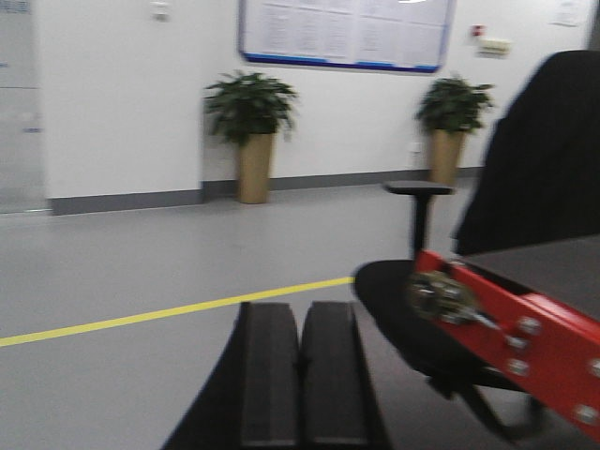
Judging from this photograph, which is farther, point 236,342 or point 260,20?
point 260,20

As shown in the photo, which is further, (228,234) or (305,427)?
(228,234)

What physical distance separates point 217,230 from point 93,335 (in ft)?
4.01

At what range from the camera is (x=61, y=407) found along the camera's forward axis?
4.532 ft

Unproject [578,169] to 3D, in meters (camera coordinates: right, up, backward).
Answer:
(0.796, 0.114, -1.320)

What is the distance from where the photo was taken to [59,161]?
2.89m

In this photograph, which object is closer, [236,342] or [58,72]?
[236,342]

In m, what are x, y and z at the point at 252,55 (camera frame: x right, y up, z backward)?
(-0.335, 1.148, -3.471)

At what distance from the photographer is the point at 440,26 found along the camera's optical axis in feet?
13.48

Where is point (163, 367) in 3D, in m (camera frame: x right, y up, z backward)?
(-0.455, -0.540, -1.585)

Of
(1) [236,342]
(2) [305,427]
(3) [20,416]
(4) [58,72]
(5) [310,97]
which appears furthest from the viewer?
(5) [310,97]

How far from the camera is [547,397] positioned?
0.47 meters

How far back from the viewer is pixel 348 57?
381.3 cm

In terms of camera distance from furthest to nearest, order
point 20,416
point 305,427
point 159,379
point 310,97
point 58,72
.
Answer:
1. point 310,97
2. point 58,72
3. point 159,379
4. point 20,416
5. point 305,427

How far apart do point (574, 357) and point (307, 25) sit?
137.68 inches

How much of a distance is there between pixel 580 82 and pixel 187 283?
1732mm

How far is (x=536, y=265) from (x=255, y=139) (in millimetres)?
2736

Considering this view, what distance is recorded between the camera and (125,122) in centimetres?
298.8

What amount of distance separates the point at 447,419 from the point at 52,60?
291.3cm

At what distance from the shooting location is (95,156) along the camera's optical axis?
296.7 cm

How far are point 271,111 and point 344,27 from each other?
3.632ft

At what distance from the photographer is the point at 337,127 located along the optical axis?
395.4 centimetres

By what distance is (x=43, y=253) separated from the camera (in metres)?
2.40
